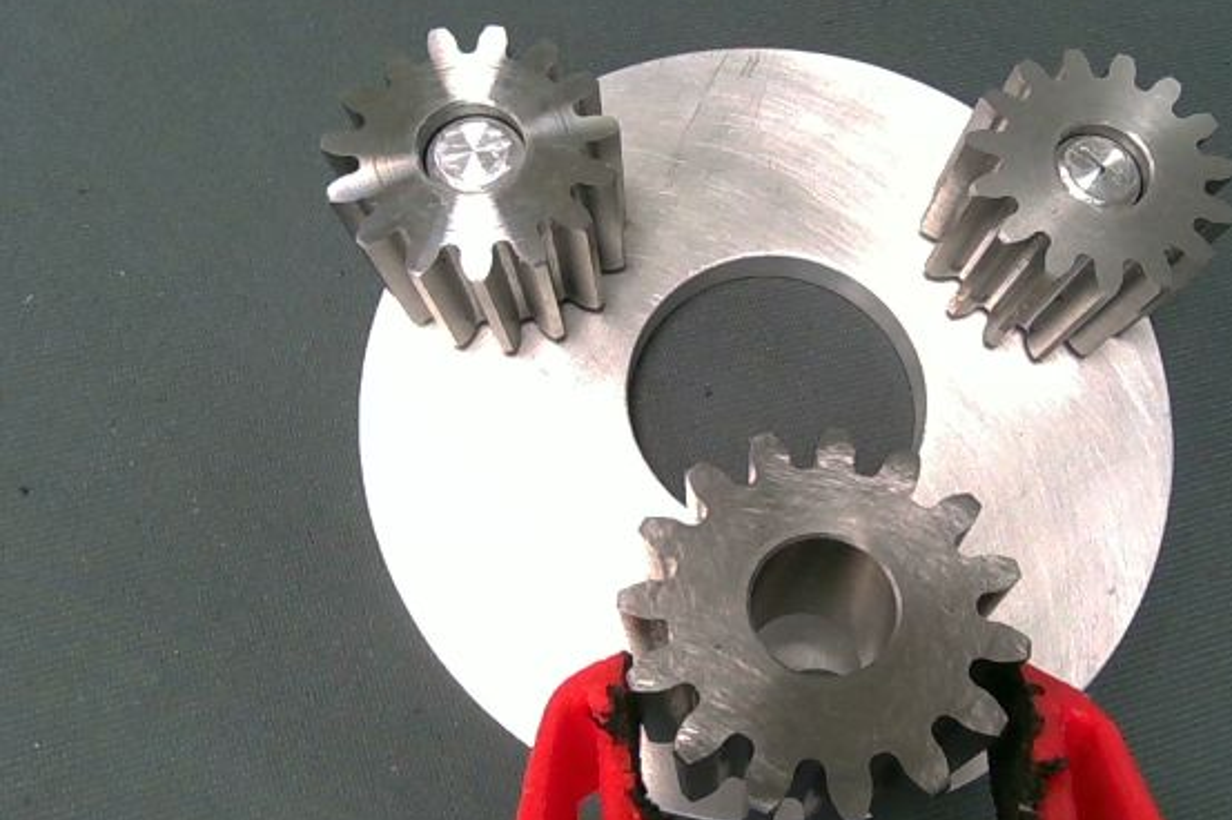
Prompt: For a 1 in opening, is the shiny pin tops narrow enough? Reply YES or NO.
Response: YES

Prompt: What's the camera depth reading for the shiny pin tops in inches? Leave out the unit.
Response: 5.4

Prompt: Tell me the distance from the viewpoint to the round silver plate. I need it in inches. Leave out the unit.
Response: 5.9

